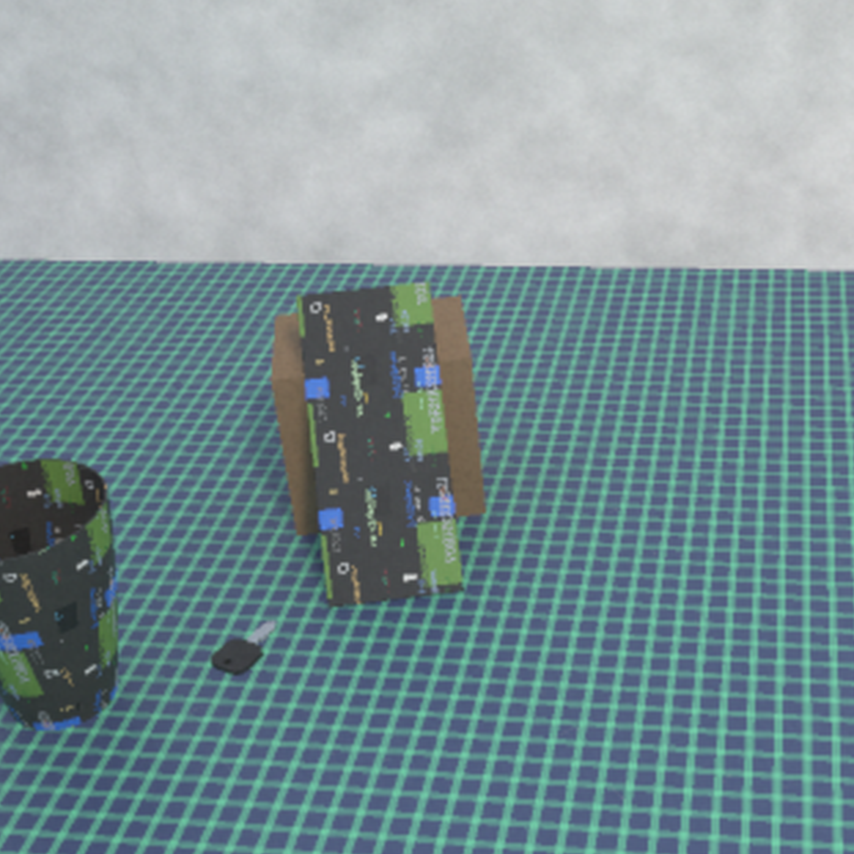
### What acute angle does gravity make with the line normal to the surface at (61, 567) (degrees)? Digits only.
85

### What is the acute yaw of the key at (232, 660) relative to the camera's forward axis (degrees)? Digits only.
38

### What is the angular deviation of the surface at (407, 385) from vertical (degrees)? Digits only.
34

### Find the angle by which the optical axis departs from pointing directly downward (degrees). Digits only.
59

